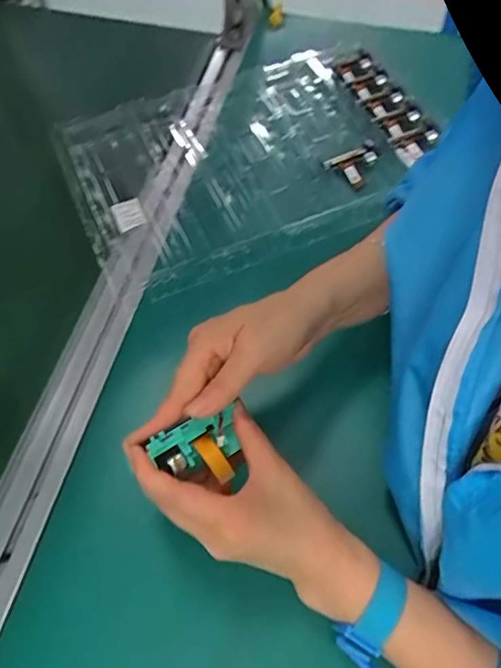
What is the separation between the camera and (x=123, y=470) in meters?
0.488

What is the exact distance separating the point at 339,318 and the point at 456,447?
0.148 metres

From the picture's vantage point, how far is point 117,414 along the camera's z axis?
48.7 centimetres

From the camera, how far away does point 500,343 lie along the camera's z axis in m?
0.257

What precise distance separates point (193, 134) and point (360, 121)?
20.8 cm

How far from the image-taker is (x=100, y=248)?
556mm

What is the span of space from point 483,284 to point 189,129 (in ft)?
1.618

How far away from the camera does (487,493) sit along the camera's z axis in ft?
0.869

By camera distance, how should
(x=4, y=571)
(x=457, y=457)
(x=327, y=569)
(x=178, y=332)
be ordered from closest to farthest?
(x=457, y=457) → (x=327, y=569) → (x=4, y=571) → (x=178, y=332)

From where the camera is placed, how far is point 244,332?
0.351 metres

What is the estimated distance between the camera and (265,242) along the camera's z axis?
0.551 metres

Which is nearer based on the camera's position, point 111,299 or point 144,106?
point 111,299

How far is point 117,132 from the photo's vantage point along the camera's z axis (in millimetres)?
669

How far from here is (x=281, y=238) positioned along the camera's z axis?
554 millimetres

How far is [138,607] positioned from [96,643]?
4.3 centimetres

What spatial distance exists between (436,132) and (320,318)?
1.220ft

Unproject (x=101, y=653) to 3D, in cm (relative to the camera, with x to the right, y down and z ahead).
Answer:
(-12.6, 27.0, 44.3)

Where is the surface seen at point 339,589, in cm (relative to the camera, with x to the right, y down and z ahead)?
(5.6, 16.3, 33.4)

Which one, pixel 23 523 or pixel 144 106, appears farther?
pixel 144 106

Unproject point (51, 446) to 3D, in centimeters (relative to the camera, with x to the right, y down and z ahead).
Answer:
(-17.8, 10.0, 46.9)

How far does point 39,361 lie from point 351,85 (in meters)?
0.515

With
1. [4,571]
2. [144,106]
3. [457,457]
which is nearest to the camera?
[457,457]

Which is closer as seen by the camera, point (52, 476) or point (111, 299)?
point (52, 476)
